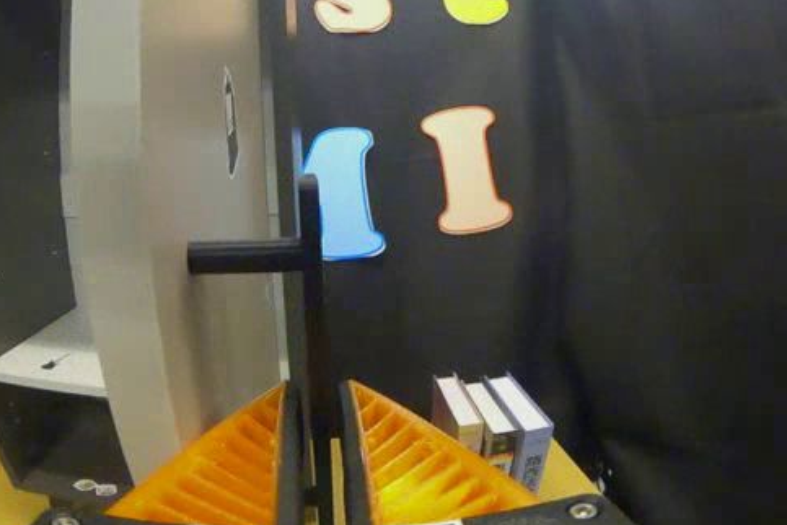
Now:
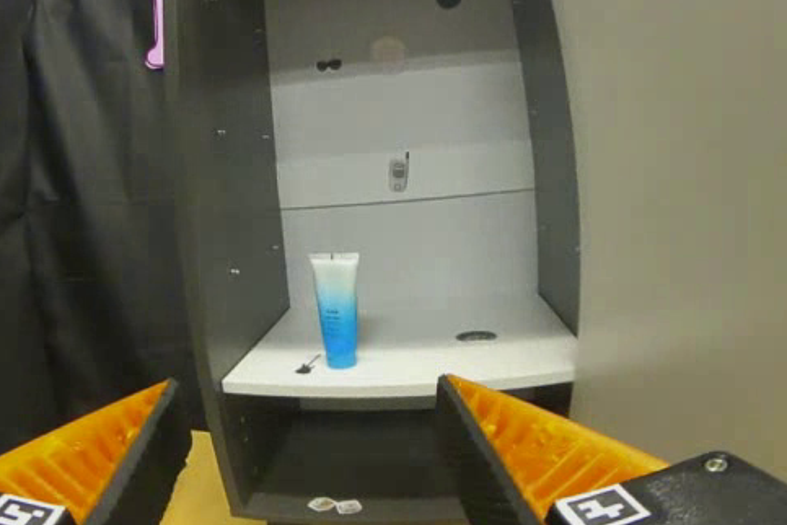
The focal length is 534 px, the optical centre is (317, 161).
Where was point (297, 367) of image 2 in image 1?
[45, 363]
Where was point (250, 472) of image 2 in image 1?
[25, 451]
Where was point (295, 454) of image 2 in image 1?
[72, 438]
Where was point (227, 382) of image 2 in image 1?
out of view
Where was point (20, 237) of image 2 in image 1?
out of view
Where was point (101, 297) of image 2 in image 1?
out of view
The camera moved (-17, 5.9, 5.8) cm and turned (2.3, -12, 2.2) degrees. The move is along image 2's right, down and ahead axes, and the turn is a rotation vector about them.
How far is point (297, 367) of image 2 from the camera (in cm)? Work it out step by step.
Same point in image 1: (45, 363)
Lens distortion: too large to triangulate
Depth ≈ 49.1 cm
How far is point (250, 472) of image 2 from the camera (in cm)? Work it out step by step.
Same point in image 1: (25, 451)
Lens distortion: too large to triangulate
Depth ≈ 49.5 cm
